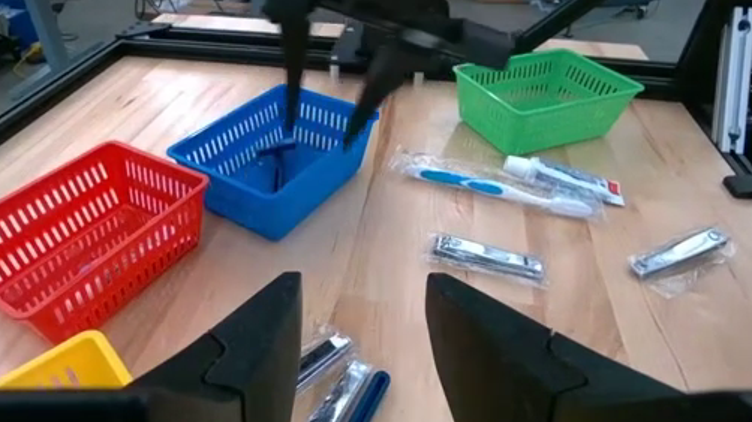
To grab the toothbrush at column 566, row 207, do I steer left or right?
Right

What's the lateral misalignment of the yellow basket at column 81, row 364 relative to the jaws? A rough figure will do.
133 millimetres to the left

Depth of the yellow basket at column 81, row 364 from the viewer? A rough figure will do.
Approx. 244 millimetres

Should the gripper go up or down in the onboard camera view so it's aimed squarely at the yellow basket at column 81, row 364?
Down

Going 200 millimetres along the direction the fingers point: short of the toothbrush at column 566, row 207 still? Answer yes or no.
Yes

